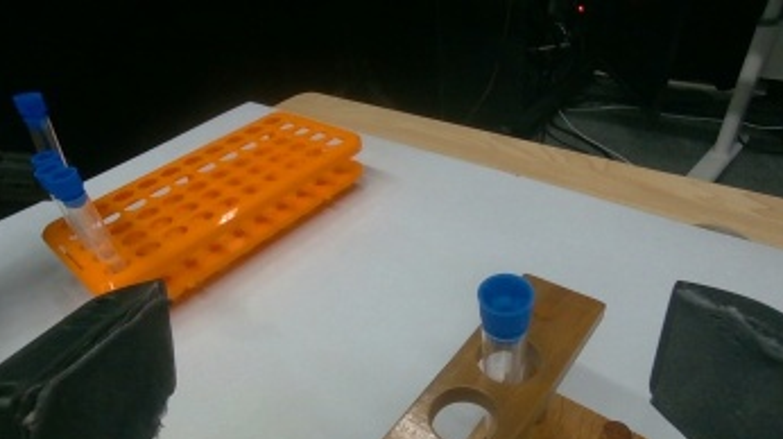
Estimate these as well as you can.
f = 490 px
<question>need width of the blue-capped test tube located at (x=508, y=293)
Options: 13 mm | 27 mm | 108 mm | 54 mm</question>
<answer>13 mm</answer>
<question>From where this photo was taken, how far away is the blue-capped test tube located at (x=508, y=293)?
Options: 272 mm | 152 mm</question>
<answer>152 mm</answer>
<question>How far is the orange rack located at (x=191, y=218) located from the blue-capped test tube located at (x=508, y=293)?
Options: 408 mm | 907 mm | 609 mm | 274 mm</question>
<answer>274 mm</answer>
